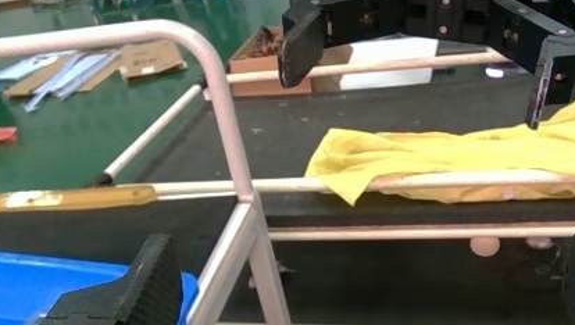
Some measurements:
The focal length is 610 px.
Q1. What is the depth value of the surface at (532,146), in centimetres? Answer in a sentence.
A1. The surface at (532,146) sits about 111.7 cm away.

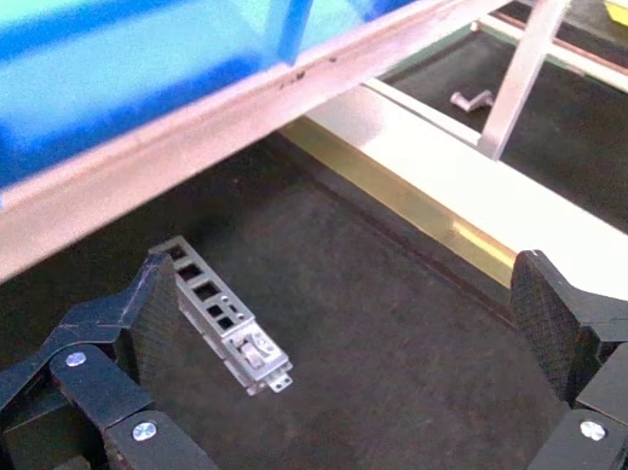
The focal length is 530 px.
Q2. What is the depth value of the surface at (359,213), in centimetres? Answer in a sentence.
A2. The surface at (359,213) sits about 45.5 cm away.

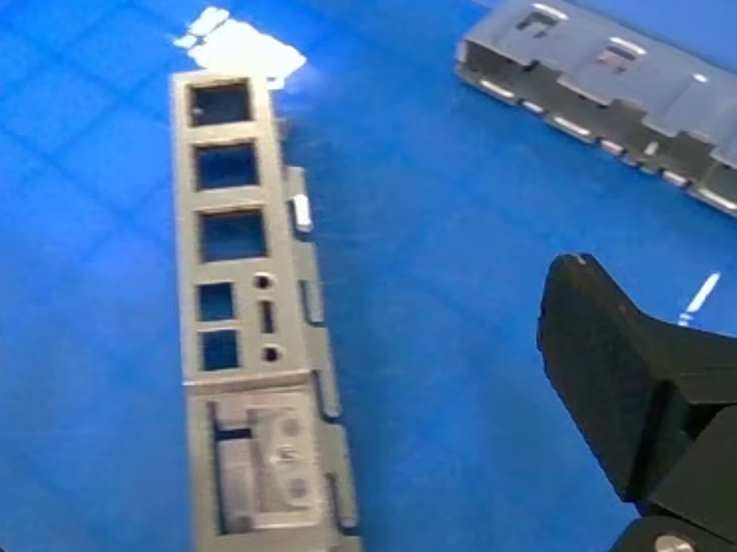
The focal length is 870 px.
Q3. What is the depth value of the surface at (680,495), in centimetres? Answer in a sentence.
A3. The surface at (680,495) sits about 10.1 cm away.

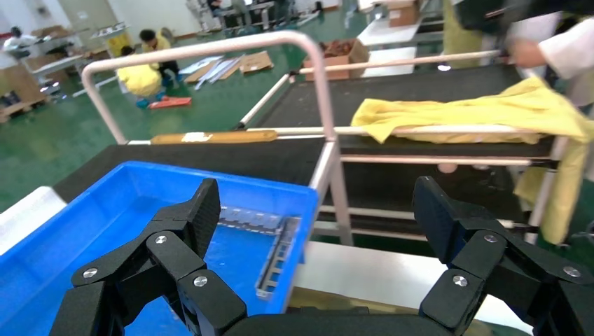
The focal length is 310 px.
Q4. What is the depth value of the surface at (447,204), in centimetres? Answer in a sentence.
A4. The surface at (447,204) sits about 12.6 cm away.

